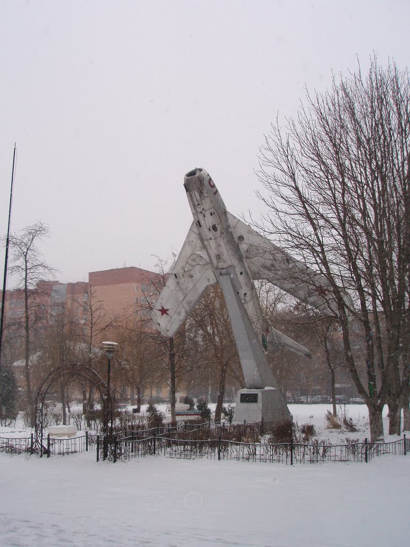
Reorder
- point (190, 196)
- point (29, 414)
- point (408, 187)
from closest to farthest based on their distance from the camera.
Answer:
point (408, 187)
point (190, 196)
point (29, 414)

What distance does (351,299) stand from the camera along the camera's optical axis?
15516 millimetres

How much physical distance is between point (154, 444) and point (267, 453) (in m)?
3.25

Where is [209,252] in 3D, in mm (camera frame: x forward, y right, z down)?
(18734, 157, -808)

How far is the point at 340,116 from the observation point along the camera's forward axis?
14.6 m

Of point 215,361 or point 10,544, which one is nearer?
point 10,544

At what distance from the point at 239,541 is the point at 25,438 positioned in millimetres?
10038

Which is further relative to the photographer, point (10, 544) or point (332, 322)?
point (332, 322)

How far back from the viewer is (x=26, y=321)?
2666 cm

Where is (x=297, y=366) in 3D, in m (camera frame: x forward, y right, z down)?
(36.09, 6.98, 7.06)

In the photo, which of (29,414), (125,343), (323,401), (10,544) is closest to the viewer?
(10,544)

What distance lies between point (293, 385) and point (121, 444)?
3324 centimetres

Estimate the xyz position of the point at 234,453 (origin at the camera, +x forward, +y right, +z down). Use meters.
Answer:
(13.39, 0.83, 5.05)

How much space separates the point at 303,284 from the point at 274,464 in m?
7.98

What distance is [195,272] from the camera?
20078mm

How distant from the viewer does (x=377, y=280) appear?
1362 centimetres

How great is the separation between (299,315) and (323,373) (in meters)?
30.9

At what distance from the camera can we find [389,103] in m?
14.1

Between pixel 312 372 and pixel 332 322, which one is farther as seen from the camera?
pixel 312 372

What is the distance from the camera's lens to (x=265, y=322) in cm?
2014

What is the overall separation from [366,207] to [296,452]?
712 cm

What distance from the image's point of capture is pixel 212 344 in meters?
26.6

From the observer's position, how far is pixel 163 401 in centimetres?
5694
